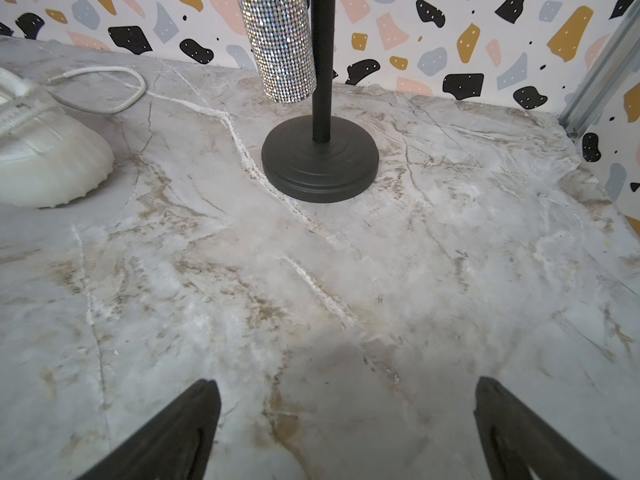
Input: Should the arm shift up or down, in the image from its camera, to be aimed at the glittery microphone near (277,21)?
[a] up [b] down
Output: [a]
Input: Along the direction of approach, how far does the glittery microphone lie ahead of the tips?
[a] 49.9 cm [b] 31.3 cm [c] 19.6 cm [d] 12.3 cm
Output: [d]
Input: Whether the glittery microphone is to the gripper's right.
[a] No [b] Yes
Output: [a]
